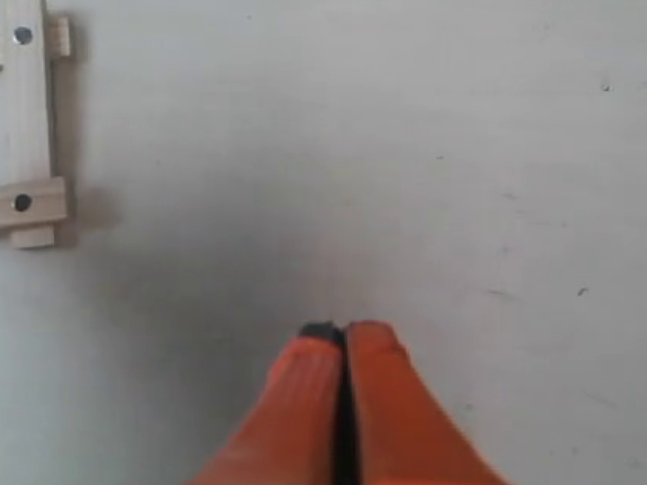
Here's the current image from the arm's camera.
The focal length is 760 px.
> Compute the norm of the vector from pixel column 149, row 422 to pixel column 108, row 334. Use mm.
40 millimetres.
> Does pixel column 213, row 394 appear deeper in the image than pixel column 247, row 440? Yes or no?
Yes.
> Give the depth of pixel column 291, row 161 relative to the camera. Use mm.
331 millimetres.
